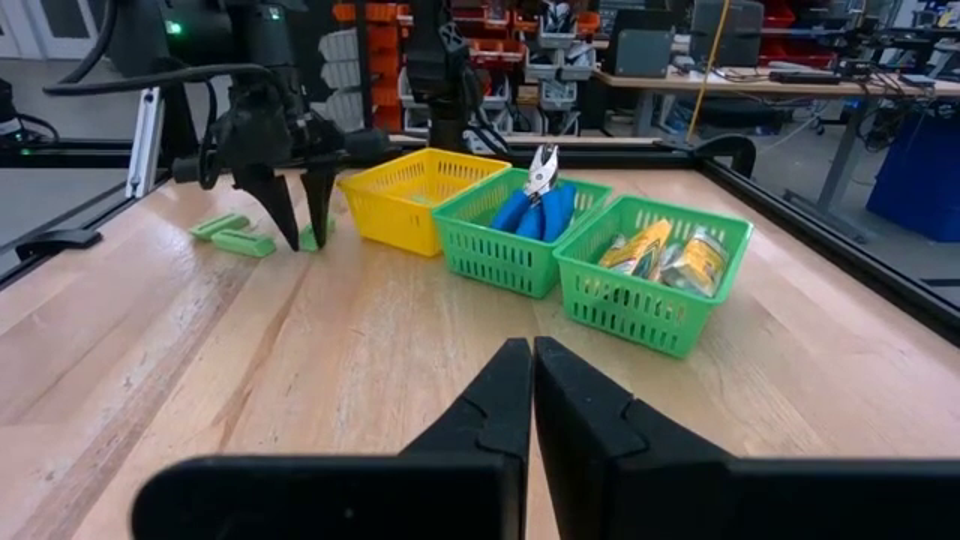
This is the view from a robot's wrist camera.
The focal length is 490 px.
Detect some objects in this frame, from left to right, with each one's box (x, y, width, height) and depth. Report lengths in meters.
- wooden desk: [0, 170, 960, 370]; 0.325 m
- green plastic basket: [434, 168, 178, 130]; 0.388 m
- blue handled pliers: [492, 144, 84, 99]; 0.413 m
- green plastic basket: [555, 196, 198, 161]; 0.317 m
- orange storage bin: [578, 12, 24, 22]; 2.035 m
- wooden desk: [594, 68, 366, 175]; 2.630 m
- yellow snack bag: [598, 219, 74, 60]; 0.348 m
- yellow snack bag: [660, 226, 69, 71]; 0.346 m
- black monitor: [690, 0, 74, 68]; 2.682 m

